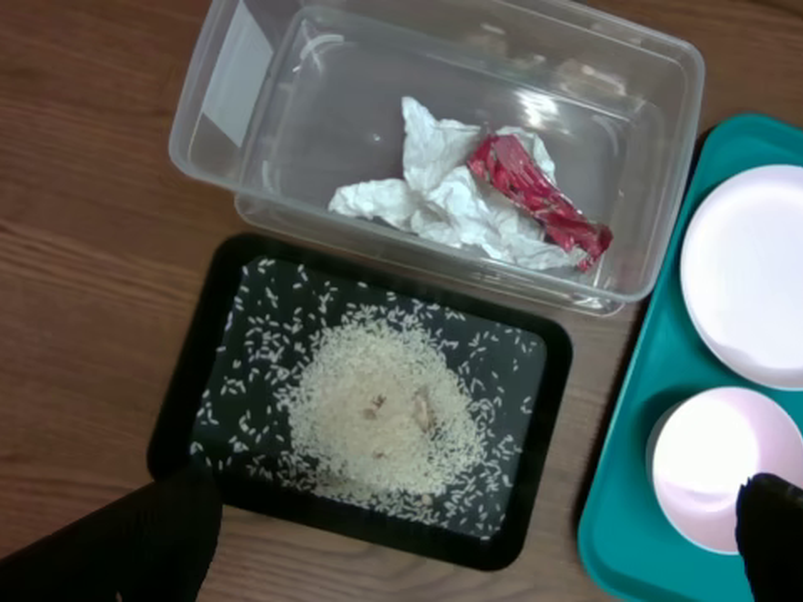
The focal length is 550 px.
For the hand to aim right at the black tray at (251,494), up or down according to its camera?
down
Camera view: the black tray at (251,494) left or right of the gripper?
left
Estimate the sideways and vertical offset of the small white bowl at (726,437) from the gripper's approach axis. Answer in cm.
20.2 cm to the right and 22.4 cm down
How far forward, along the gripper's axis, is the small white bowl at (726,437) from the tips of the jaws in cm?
~28.1 cm
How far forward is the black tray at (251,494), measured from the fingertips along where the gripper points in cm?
~23.1 cm
